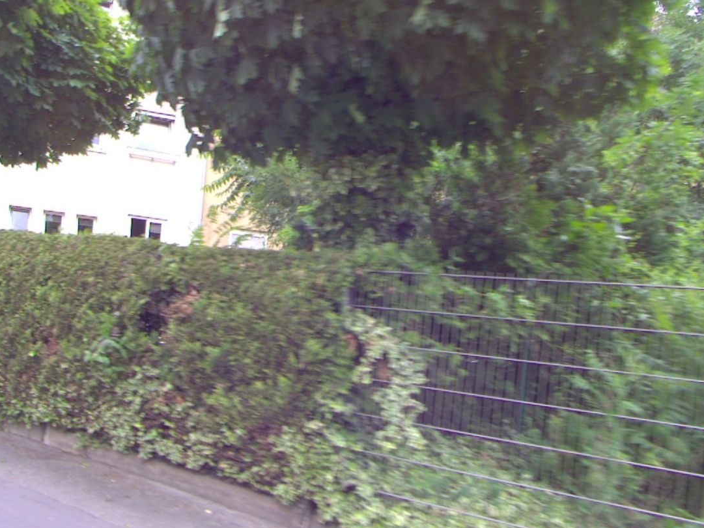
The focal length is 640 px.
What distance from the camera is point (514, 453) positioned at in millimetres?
4612

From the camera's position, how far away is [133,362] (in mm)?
4371

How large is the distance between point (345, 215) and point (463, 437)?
1.82 meters

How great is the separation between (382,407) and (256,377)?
0.80m

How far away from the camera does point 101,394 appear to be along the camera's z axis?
14.7 ft

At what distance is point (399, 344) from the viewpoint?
144 inches

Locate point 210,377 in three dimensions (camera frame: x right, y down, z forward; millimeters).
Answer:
(-920, 710, 4060)

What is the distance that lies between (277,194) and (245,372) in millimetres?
5827

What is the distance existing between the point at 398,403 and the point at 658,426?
156cm

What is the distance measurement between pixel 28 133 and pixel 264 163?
11.1 feet

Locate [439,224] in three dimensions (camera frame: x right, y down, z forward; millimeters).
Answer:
(643, -276, 4931)

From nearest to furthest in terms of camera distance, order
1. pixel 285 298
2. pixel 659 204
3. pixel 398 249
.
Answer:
pixel 285 298, pixel 398 249, pixel 659 204

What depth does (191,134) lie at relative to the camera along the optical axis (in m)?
4.22

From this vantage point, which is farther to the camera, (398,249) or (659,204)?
(659,204)

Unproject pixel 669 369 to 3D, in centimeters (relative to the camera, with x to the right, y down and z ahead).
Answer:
(204, 67, 433)

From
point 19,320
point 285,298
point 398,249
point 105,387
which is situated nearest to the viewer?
point 285,298

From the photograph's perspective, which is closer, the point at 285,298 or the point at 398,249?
the point at 285,298

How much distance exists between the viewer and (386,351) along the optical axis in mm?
3630

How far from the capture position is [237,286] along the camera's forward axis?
13.2 ft

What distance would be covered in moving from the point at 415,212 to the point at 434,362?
42.8 inches

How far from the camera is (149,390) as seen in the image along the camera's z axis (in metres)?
4.27

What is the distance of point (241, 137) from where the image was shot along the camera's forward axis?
3.99 metres

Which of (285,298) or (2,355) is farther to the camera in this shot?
(2,355)
